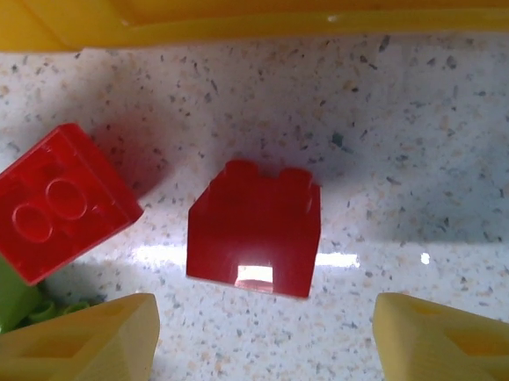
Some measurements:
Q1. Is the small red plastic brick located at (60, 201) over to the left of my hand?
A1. yes

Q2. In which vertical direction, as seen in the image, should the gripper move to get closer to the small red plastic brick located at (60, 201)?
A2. up

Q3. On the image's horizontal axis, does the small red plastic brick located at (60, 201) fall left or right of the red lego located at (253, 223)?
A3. left

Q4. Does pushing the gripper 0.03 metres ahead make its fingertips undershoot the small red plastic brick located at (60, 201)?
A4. no

